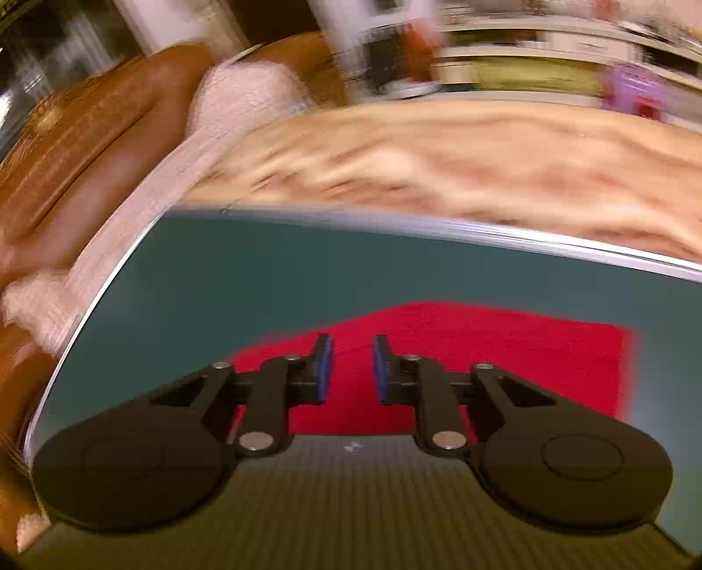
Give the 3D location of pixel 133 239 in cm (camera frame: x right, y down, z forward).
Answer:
(-65.1, -10.3, 79.0)

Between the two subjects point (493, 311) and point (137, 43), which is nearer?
point (493, 311)

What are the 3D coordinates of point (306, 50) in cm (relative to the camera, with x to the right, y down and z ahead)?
(-20.4, -93.0, 111.0)

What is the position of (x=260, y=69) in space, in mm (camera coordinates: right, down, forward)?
(-369, -802, 1049)

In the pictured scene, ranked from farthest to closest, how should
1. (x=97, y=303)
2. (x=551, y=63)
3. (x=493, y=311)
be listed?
1. (x=551, y=63)
2. (x=97, y=303)
3. (x=493, y=311)

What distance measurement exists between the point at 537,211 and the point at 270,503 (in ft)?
1.006

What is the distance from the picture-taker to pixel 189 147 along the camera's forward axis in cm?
112.6

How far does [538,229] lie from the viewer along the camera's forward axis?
255mm

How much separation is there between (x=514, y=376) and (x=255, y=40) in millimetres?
2837

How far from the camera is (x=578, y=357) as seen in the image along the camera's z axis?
6.60 inches

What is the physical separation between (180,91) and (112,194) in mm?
610

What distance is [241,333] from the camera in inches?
11.18

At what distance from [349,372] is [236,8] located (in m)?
2.890

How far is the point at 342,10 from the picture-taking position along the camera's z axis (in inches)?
62.08

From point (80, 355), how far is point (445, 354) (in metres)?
0.541

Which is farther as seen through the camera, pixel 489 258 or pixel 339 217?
pixel 339 217

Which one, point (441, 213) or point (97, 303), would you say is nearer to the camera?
point (441, 213)

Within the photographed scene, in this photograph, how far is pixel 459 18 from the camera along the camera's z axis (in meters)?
1.164

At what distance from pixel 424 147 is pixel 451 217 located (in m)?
0.140

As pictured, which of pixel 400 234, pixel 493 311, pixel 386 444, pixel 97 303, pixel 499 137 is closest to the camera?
pixel 386 444

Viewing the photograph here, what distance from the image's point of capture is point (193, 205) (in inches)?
19.51

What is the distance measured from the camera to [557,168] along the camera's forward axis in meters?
0.292

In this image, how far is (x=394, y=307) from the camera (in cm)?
24.4
